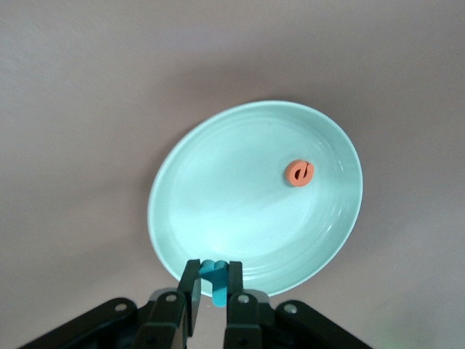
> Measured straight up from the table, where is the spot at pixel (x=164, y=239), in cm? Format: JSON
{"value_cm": 1.8}
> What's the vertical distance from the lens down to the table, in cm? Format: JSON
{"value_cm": 23.5}
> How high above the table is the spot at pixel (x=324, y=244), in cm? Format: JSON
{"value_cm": 1.6}
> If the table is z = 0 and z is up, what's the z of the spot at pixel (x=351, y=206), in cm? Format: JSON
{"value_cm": 2.2}
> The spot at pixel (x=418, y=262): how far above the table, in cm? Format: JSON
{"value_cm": 0.0}
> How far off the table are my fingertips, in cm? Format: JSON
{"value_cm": 10.7}
